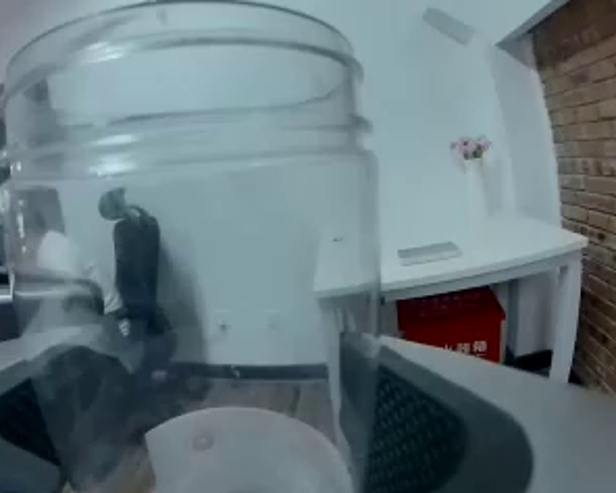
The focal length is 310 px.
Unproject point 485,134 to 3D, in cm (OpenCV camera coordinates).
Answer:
(79.7, -44.5, 129.3)

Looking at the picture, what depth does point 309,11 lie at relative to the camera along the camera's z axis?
1189 mm

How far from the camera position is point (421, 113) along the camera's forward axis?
4.265 ft

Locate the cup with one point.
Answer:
[192, 261]

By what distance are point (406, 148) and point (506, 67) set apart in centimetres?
52.8

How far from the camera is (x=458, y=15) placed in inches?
40.58

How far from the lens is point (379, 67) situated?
1.252 metres

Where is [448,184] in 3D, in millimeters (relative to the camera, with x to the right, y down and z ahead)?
(626, -251, 1378)

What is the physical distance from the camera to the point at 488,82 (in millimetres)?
1136

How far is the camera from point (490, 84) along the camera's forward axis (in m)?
1.130

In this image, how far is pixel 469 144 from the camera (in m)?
1.180

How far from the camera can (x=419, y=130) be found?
132.1 cm
